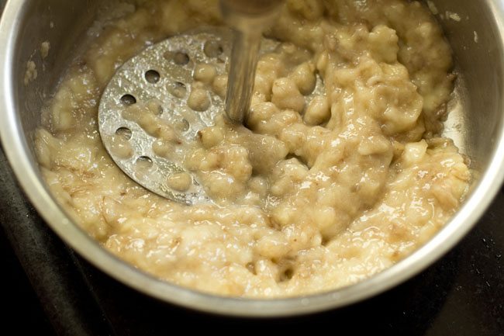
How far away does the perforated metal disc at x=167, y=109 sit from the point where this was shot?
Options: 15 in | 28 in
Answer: 15 in
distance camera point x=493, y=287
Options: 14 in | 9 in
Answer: 14 in
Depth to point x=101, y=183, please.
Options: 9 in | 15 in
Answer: 15 in
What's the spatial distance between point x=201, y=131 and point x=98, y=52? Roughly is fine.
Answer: 2 in
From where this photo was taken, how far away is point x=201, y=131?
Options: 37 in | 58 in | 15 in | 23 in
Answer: 15 in
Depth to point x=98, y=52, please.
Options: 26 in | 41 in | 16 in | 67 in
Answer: 16 in
